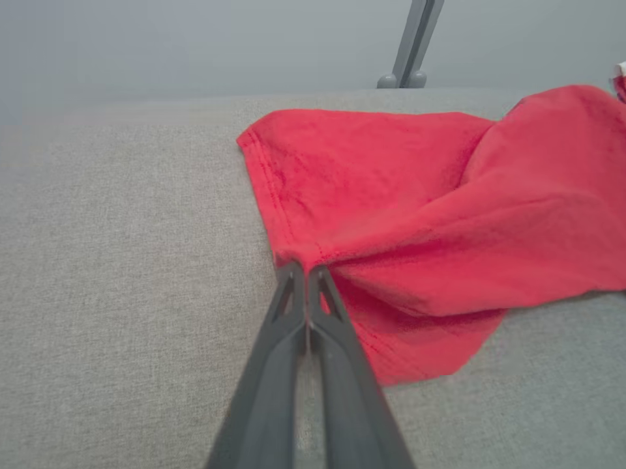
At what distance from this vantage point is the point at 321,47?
0.575 m

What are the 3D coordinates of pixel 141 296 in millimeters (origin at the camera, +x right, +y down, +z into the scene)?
(-106, 39, 198)

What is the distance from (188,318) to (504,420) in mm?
187

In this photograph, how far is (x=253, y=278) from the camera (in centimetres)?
20.9

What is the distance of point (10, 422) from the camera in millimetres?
158

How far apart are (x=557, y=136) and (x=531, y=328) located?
0.508 feet

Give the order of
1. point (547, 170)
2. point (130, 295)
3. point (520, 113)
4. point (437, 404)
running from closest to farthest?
point (437, 404) < point (130, 295) < point (547, 170) < point (520, 113)

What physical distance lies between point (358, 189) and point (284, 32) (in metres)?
0.441

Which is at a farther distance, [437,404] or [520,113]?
[520,113]

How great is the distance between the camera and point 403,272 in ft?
0.592

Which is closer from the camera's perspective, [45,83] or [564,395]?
[564,395]

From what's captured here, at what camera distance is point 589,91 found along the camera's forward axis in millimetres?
264

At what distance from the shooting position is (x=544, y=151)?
0.241m

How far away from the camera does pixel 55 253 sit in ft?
0.707

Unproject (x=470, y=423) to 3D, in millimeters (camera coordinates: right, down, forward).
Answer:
(85, 103, 173)

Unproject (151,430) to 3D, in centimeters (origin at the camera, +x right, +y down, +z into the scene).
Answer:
(-8.1, 9.8, 16.0)

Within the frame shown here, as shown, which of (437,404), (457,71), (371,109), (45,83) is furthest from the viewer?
(457,71)

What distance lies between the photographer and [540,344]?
199 millimetres

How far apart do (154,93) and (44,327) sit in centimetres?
51.0

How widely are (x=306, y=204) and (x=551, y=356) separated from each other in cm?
18.5

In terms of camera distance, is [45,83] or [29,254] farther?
[45,83]

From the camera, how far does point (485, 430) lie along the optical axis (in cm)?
17.3

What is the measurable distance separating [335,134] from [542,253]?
171 millimetres
